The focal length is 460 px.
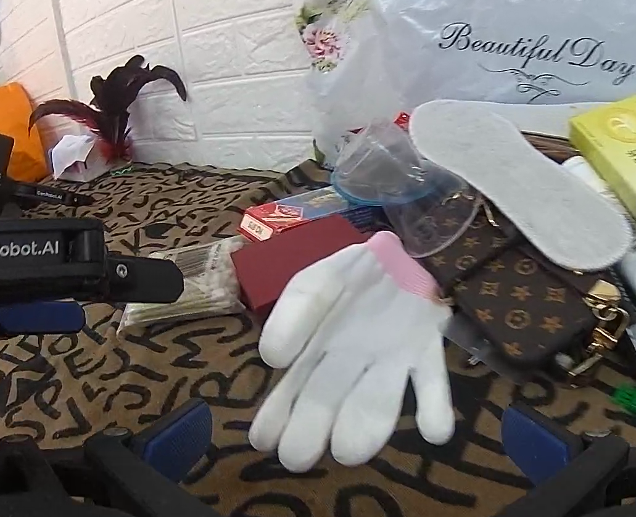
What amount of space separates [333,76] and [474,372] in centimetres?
35.0

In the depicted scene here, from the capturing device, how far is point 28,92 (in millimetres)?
846

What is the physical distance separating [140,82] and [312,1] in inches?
12.53

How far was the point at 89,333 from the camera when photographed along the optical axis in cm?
30.4

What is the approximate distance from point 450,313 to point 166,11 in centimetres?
55.7

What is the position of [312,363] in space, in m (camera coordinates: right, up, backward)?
(-0.003, -0.049, -0.212)

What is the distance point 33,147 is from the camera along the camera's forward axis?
0.755 m

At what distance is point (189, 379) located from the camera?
0.254m

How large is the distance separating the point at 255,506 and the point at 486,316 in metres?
0.145

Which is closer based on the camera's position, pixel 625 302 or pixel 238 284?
pixel 625 302

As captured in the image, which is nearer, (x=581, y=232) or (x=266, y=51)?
(x=581, y=232)

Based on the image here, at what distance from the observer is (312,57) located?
45.6 centimetres

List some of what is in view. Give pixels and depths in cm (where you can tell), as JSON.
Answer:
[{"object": "floral plastic bag", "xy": [575, 17], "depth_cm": 29.0}, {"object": "brown monogram pouch", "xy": [519, 307], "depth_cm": 21.4}, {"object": "white insole", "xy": [519, 196], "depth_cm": 24.8}, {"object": "pink cuff", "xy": [404, 266], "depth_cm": 26.1}, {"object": "clear cup", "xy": [421, 215]}, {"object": "swab pack", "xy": [186, 289]}]

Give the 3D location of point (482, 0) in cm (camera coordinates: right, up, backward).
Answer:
(13.3, 22.5, -33.1)

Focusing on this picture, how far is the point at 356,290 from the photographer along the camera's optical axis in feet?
0.757

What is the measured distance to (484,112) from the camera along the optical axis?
329 mm

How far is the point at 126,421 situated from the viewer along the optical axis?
229mm

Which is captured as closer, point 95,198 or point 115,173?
point 95,198
